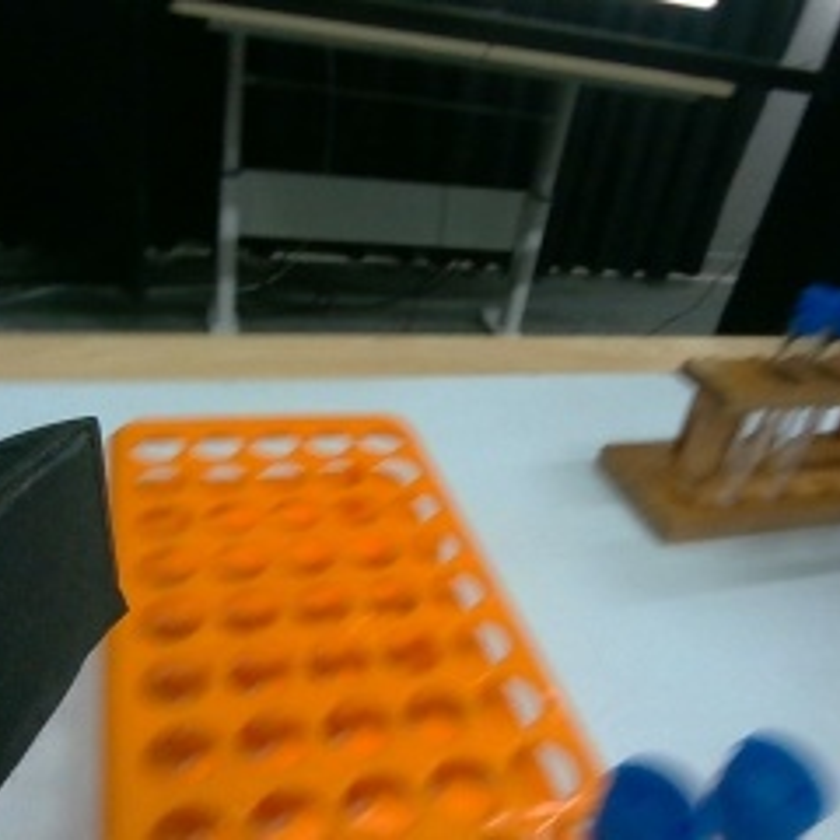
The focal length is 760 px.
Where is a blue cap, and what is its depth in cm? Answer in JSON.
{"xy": [638, 796], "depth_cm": 12.0}
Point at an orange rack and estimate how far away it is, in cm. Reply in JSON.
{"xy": [334, 708], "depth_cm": 20.5}
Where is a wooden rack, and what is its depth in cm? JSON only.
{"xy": [701, 491], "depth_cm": 38.7}
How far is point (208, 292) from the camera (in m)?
2.037
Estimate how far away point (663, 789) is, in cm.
12.1
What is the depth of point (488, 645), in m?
0.246
